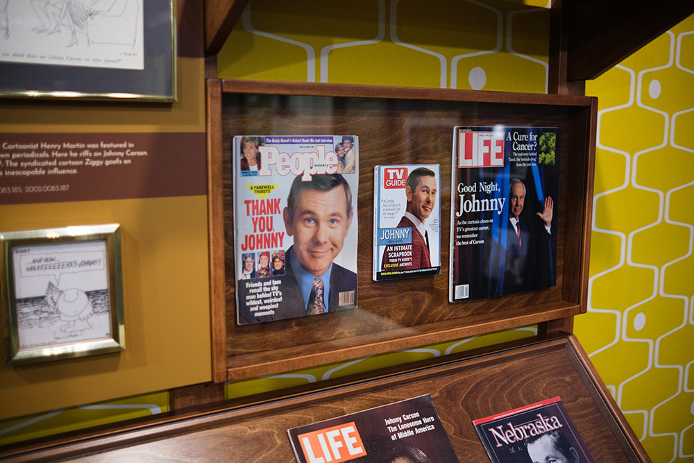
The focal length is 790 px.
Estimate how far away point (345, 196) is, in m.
1.293
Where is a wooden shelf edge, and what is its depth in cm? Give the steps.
Position in the image: (398, 93)
Endpoints: (223, 85), (590, 101)
Size in pixels = √((590 - 223)² + (101 - 85)²) = 367 px
Actual size ≈ 58.4 cm
Depth = focal length × actual size / size in pixels = 790 × 58.4 / 367 = 125.7 cm
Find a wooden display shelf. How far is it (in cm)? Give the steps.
Position in the image: (390, 143)
Endpoints: (212, 254), (590, 173)
Size in pixels = √((590 - 212)² + (254 - 173)²) = 387 px
Actual size ≈ 64.8 cm
Depth = focal length × actual size / size in pixels = 790 × 64.8 / 387 = 132.3 cm
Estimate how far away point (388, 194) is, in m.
1.331
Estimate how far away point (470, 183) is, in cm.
140.4
